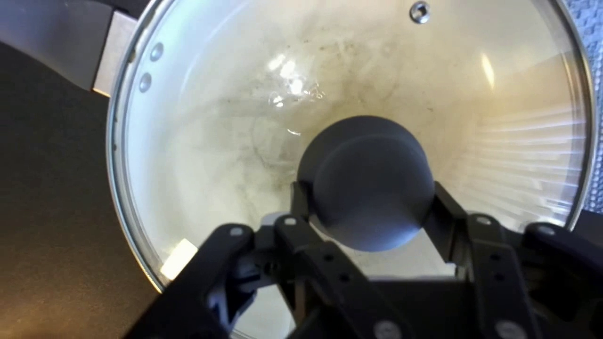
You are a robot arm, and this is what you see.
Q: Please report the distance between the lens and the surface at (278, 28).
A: Approx. 0.232 m.
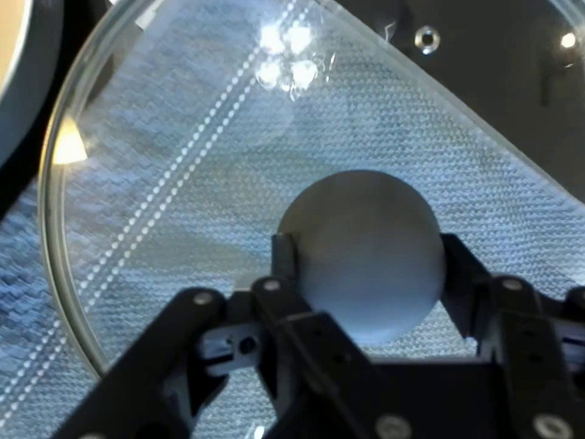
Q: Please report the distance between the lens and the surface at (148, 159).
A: Approx. 0.257 m.
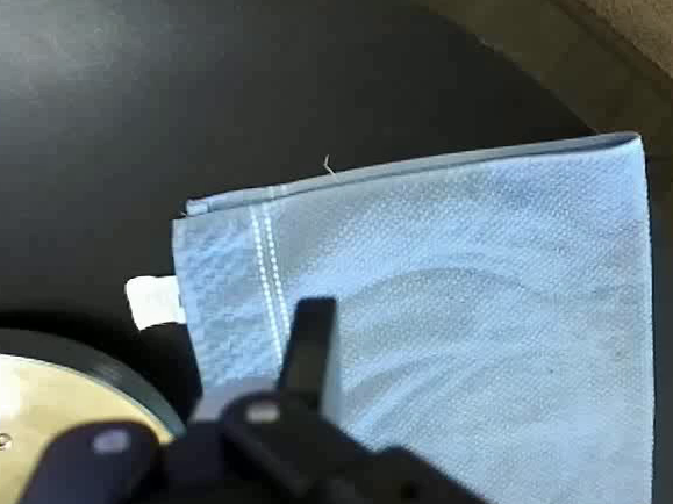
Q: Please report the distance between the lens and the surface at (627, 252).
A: Approx. 0.614 m.
